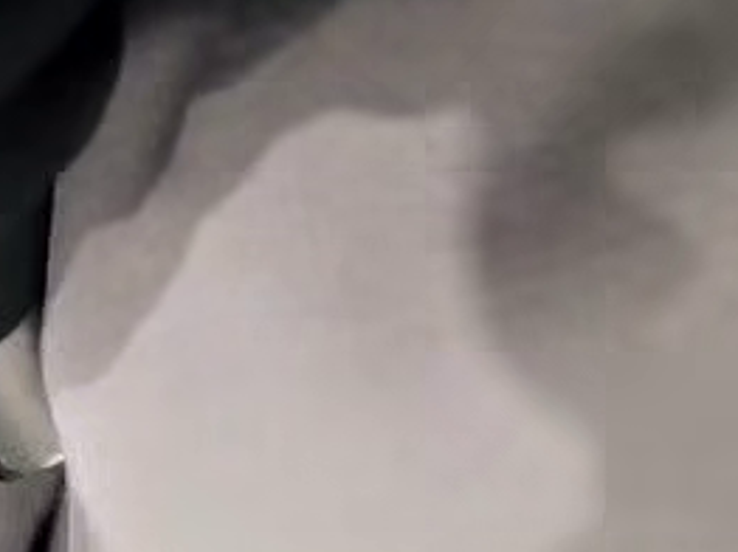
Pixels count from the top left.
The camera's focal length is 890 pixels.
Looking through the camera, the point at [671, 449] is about 67 millimetres away.
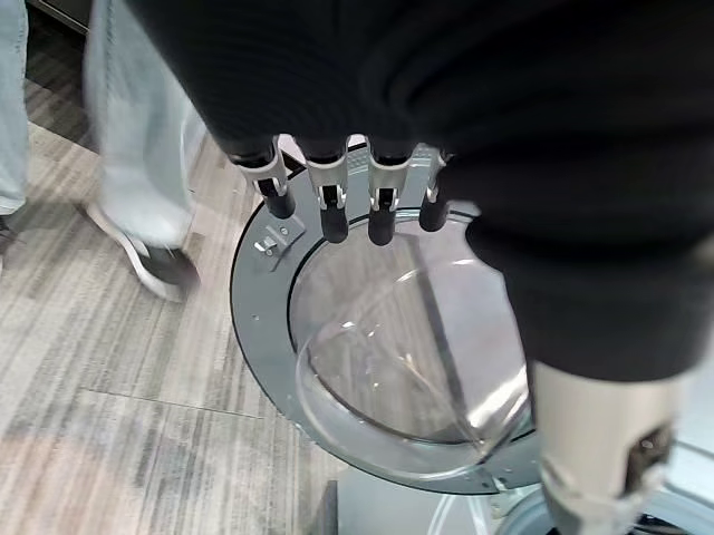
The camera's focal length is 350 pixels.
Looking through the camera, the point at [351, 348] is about 374 millimetres away.
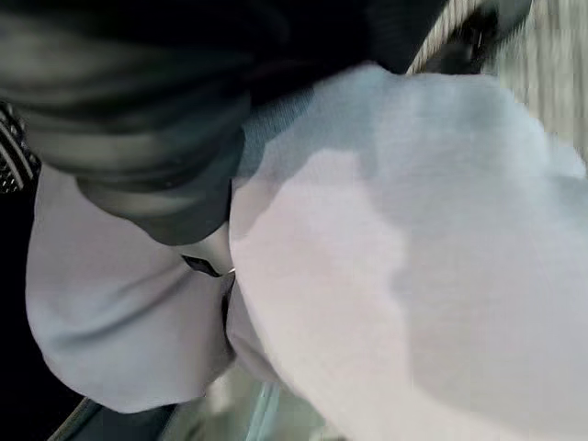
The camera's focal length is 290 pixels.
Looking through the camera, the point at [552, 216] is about 70 millimetres away.
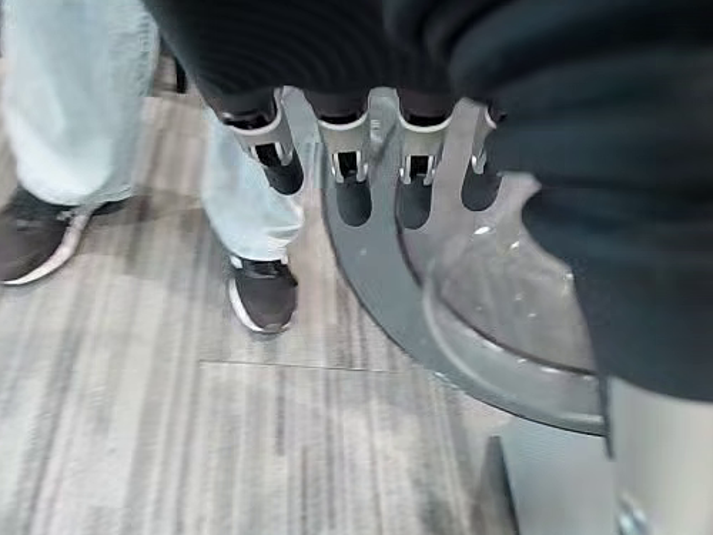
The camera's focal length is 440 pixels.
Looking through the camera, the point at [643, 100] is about 52 millimetres away.
